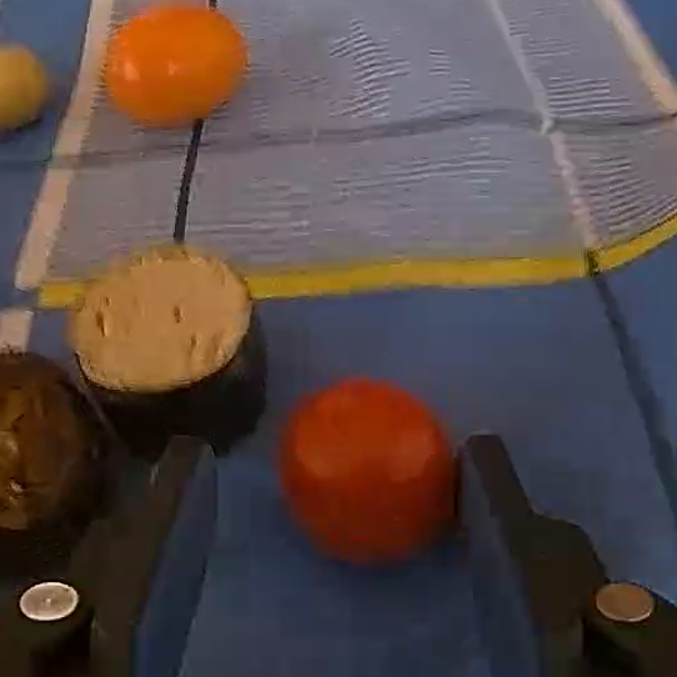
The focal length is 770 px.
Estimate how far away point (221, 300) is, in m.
0.137
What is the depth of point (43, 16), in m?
0.244
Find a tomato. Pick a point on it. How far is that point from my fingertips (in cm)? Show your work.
Where the fingertips would meet: pixel (339, 460), depth ≈ 12.9 cm
Tomato: pixel (370, 472), depth ≈ 11.6 cm
Forward = object depth - fingertip depth = 11.6 - 12.9 = -1.3 cm
Right of the fingertips ≈ 0.5 cm
Down from the fingertips ≈ -0.2 cm
Total distance = √(forward² + right² + down²) = √((-1.3)² + 0.5² + (-0.2)²) = 1.4 cm
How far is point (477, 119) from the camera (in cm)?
20.2
